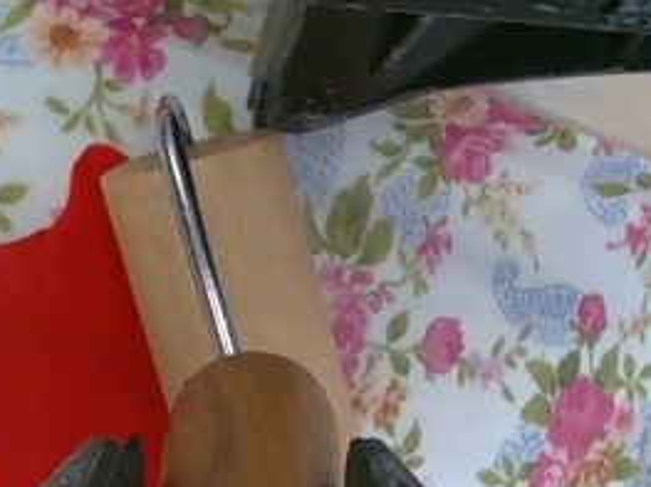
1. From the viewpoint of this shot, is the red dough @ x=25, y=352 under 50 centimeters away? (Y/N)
Y
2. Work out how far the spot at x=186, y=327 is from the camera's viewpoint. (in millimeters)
230 millimeters
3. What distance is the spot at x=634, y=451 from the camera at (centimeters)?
33.8 centimeters
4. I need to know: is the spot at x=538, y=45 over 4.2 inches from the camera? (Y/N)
Y
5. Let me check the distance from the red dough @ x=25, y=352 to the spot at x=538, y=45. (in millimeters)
129 millimeters
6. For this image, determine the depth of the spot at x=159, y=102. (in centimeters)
25.3 centimeters
